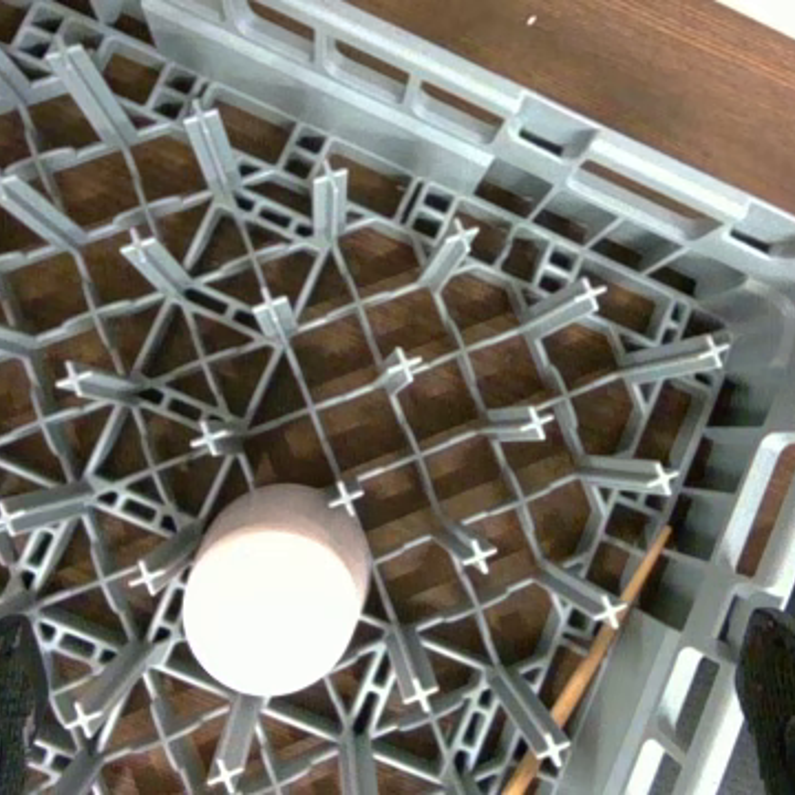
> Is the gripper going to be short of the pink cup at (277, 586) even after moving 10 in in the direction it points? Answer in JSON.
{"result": false}
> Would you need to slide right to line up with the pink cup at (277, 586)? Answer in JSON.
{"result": false}
